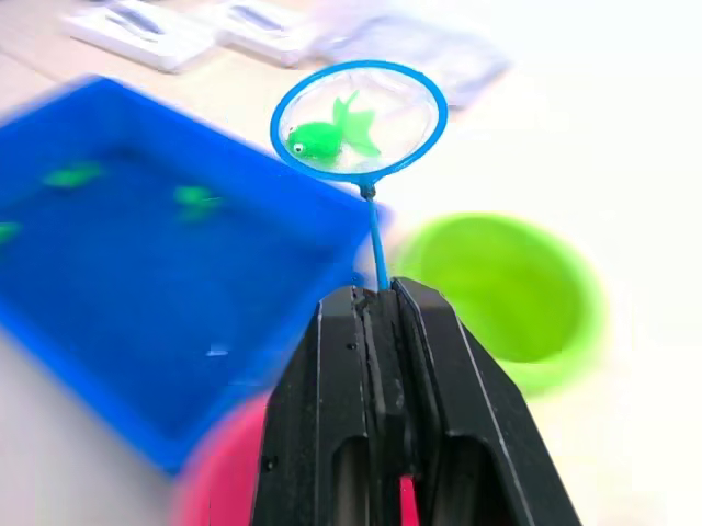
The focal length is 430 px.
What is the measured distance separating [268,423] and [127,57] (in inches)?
22.85

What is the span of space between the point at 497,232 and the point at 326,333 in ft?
0.764

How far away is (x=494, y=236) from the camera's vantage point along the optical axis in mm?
279

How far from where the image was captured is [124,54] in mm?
508

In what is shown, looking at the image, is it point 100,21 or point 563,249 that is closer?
point 563,249

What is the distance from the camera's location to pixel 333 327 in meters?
0.070

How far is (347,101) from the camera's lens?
0.186 metres

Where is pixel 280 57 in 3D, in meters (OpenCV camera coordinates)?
(-0.089, -0.253, 0.535)

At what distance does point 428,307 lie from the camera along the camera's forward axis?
0.074m

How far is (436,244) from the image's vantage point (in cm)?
27.0

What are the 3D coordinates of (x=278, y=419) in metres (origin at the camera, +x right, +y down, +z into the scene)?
(-0.010, 0.023, 0.060)

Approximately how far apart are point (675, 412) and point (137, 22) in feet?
2.294

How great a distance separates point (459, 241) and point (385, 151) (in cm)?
12.2

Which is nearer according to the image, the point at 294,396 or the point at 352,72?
the point at 294,396

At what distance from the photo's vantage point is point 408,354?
0.070 m

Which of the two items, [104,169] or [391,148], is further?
[104,169]

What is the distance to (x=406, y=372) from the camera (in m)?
0.069
